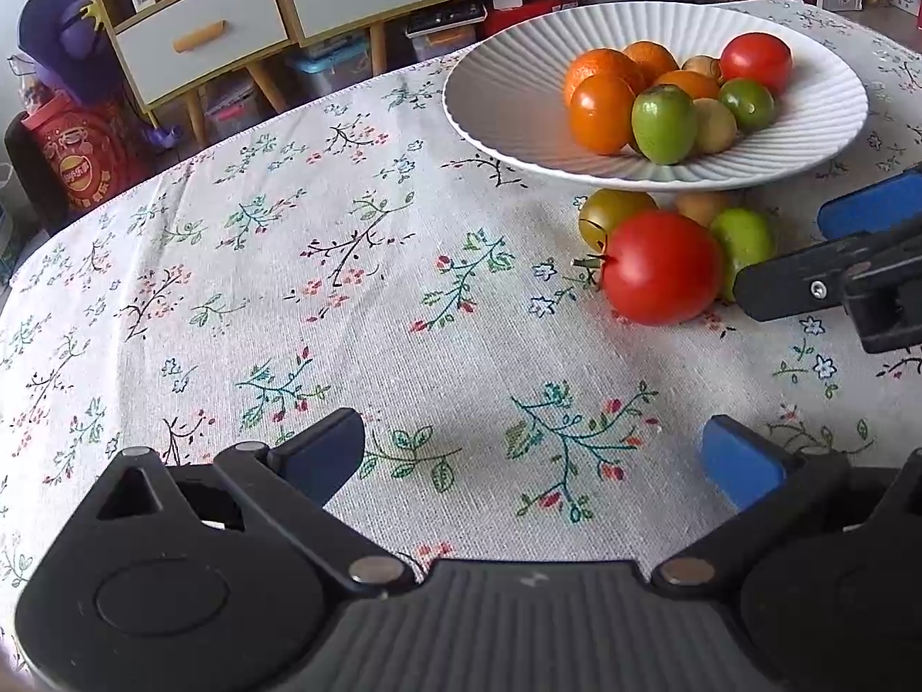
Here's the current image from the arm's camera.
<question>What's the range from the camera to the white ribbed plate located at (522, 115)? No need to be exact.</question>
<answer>25 centimeters</answer>
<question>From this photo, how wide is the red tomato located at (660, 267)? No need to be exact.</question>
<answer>4 centimeters</answer>
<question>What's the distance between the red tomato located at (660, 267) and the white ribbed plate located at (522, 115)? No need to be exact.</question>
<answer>13 centimeters</answer>
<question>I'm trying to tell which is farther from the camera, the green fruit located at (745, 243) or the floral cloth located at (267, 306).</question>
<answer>The floral cloth</answer>
